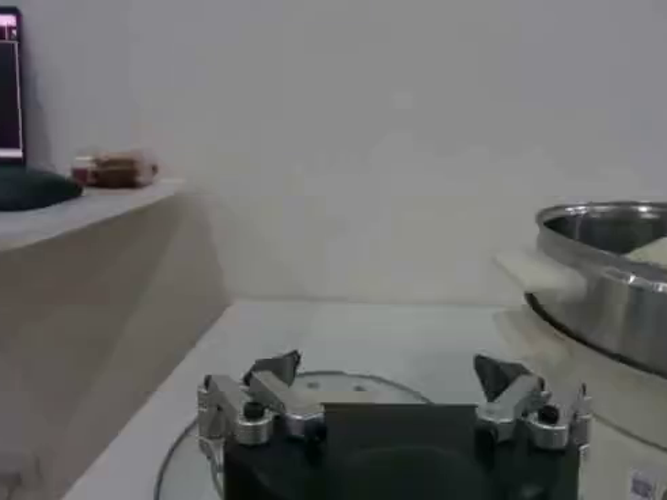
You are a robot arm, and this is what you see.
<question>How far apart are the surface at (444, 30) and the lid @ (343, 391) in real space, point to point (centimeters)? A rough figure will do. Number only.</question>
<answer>52</answer>
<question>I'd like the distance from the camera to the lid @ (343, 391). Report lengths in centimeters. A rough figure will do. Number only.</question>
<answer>50</answer>
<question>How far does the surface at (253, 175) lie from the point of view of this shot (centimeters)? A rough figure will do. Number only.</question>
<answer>75</answer>
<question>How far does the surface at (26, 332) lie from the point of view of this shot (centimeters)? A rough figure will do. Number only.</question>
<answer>88</answer>
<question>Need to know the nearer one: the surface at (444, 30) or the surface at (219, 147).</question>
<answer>surface at (444, 30)</answer>
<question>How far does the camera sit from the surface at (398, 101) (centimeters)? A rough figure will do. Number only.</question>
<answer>68</answer>
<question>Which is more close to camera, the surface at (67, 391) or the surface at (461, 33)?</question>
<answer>surface at (461, 33)</answer>
